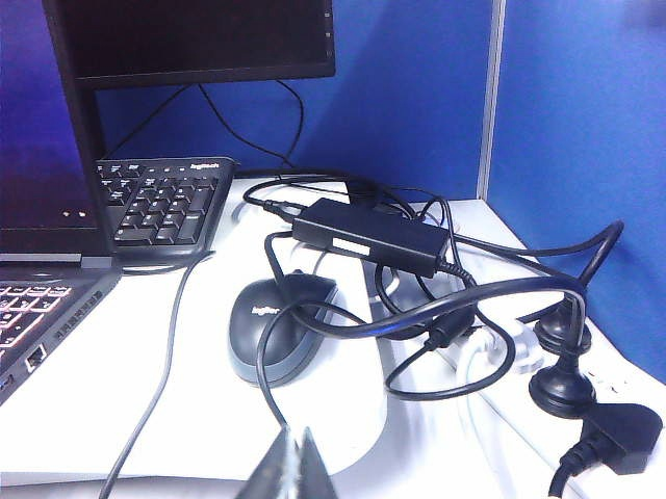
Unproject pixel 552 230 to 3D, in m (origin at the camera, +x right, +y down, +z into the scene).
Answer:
(0.205, -0.017, 0.457)

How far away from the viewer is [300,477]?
8.1cm

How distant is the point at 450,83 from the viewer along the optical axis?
0.603 m

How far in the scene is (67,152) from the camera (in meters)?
0.347

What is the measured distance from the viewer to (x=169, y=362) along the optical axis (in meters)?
0.290

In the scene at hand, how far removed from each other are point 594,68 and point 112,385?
15.98 inches

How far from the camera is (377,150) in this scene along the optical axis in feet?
2.088

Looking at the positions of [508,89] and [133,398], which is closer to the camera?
[133,398]

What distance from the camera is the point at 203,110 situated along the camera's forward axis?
595 millimetres

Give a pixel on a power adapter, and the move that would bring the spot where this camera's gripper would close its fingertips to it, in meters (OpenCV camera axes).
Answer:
(368, 237), offset (0.034, -0.046, 0.299)

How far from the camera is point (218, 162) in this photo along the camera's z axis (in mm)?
510

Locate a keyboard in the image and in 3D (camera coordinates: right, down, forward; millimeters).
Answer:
(167, 198), at (-166, -48, 459)

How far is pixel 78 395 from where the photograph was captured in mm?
268

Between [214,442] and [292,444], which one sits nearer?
[292,444]

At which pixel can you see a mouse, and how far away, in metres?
[276, 329], 0.270 metres

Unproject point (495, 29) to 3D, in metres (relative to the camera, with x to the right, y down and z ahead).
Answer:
(0.189, -0.264, 0.574)

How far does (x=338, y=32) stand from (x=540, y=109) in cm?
25.2

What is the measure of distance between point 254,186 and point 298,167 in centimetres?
9.3

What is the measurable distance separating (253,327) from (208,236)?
0.173 metres

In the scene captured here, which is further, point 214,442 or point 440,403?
point 440,403
